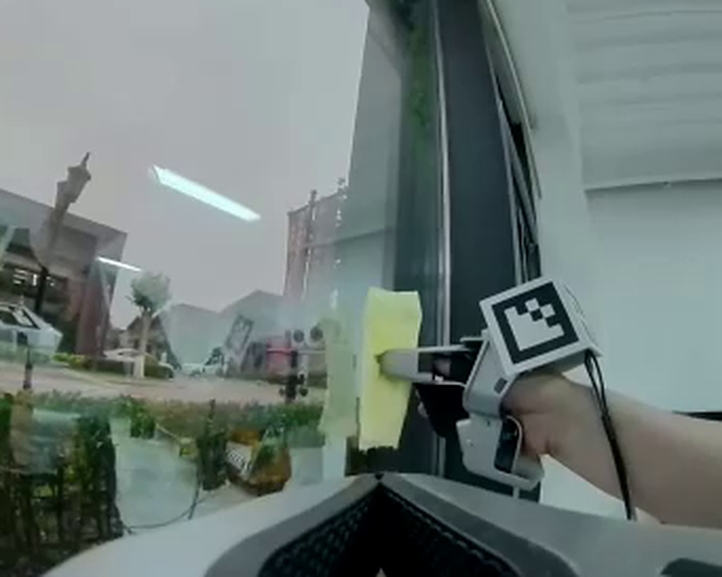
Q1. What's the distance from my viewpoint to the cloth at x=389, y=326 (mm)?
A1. 312 millimetres

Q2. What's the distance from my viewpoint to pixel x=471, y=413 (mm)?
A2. 229 millimetres

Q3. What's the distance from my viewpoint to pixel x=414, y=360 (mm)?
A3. 274 millimetres

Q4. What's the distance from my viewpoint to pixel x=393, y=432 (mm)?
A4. 296 millimetres

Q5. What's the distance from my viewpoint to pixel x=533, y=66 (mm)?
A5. 1185 millimetres

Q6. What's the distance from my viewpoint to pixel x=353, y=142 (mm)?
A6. 672 millimetres

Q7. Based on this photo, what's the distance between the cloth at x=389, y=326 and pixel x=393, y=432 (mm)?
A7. 107 millimetres

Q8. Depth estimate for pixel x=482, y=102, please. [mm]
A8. 650 millimetres

